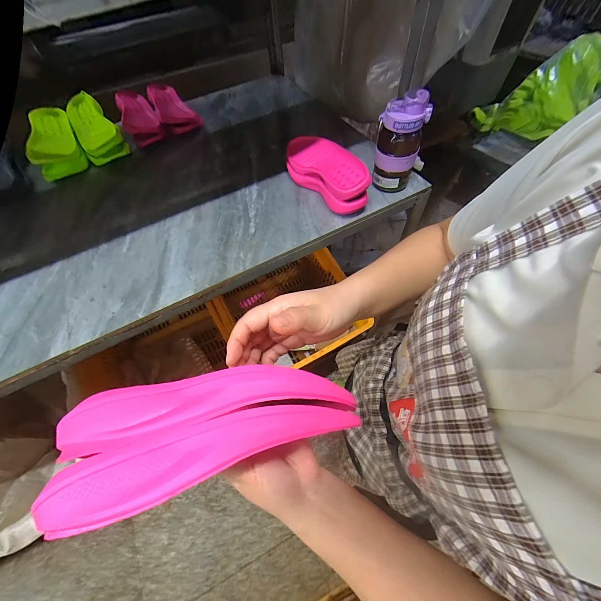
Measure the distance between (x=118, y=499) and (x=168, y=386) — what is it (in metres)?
0.077

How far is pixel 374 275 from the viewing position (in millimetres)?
302

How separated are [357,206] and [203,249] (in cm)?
33.3

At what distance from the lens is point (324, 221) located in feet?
1.935

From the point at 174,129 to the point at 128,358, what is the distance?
85.9 cm

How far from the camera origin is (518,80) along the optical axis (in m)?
1.931

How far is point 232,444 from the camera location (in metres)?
0.184

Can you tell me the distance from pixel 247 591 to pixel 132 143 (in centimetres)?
155.2

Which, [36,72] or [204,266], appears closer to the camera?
[204,266]

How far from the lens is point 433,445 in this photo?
20.4 cm

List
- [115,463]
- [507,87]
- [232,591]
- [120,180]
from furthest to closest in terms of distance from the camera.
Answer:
[507,87] → [232,591] → [120,180] → [115,463]

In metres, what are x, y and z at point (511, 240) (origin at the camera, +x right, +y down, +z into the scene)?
(0.152, -0.043, 0.197)

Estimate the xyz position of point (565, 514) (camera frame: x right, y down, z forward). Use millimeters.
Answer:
(133, 107, 137)

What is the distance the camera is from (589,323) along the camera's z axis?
130mm

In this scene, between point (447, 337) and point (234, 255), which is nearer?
point (447, 337)

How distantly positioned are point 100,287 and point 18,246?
1.280 ft

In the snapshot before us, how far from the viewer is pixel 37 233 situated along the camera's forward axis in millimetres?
726

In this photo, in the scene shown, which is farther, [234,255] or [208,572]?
[208,572]

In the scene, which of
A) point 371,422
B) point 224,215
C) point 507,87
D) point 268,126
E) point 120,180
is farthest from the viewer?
point 507,87

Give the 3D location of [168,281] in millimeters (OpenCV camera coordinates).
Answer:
(-259, -38, 536)

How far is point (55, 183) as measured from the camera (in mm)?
740

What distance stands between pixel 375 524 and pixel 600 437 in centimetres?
19.2

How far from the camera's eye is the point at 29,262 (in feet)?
2.364
